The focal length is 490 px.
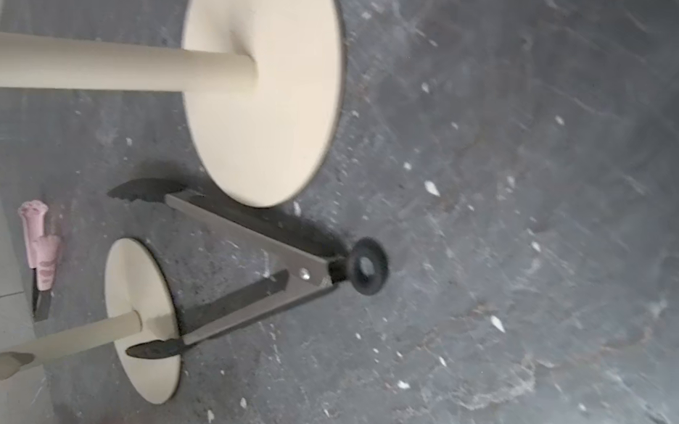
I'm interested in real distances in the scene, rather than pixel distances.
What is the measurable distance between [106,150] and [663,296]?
42.6 cm

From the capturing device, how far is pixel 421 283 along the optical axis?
0.707 feet

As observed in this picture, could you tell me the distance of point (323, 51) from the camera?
0.234 metres

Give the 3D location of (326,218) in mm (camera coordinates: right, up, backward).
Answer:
(-8, -4, -252)

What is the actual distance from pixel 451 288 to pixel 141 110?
0.283 metres

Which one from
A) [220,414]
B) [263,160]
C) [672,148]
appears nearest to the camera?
[672,148]

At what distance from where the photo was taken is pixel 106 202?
451 millimetres

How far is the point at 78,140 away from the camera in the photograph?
0.478 metres

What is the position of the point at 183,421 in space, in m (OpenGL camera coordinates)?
(-0.132, -0.164, -0.397)

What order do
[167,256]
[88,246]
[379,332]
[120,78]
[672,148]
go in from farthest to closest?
[88,246], [167,256], [379,332], [120,78], [672,148]

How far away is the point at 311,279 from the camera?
0.246 m

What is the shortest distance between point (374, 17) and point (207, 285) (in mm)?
210

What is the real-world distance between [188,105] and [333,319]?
167mm

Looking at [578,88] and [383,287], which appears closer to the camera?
[578,88]

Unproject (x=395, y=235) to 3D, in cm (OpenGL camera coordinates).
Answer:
(2.5, -1.1, -22.2)

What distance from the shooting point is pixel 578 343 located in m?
0.173

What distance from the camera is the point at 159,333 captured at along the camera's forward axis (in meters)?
0.393

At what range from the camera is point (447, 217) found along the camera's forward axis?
203 millimetres

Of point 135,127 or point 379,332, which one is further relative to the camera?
point 135,127

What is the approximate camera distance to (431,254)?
210mm

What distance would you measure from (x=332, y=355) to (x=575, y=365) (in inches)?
4.94

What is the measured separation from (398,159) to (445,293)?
58 mm

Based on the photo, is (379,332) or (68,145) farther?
(68,145)
